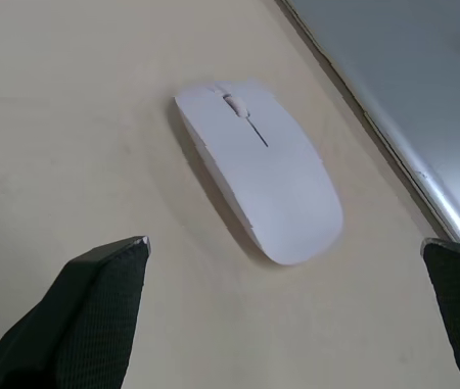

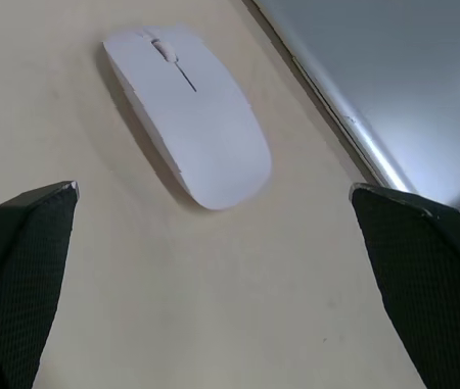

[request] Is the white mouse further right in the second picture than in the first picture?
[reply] no
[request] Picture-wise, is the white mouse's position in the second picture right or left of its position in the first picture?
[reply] left
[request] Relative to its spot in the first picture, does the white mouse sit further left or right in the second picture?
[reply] left
